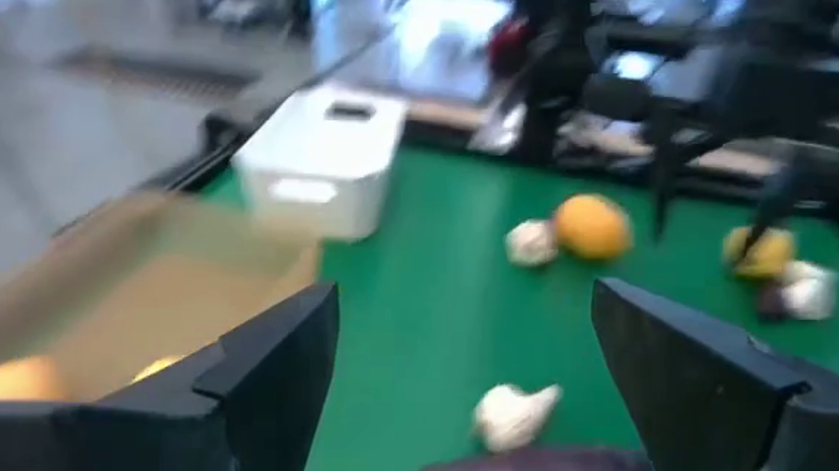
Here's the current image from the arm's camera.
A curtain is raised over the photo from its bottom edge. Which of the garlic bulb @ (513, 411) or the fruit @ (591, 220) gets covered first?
the garlic bulb
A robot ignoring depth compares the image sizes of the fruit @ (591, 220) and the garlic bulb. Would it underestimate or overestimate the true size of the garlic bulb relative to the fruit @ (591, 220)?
overestimate
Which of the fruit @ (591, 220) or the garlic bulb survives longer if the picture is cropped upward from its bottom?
the fruit
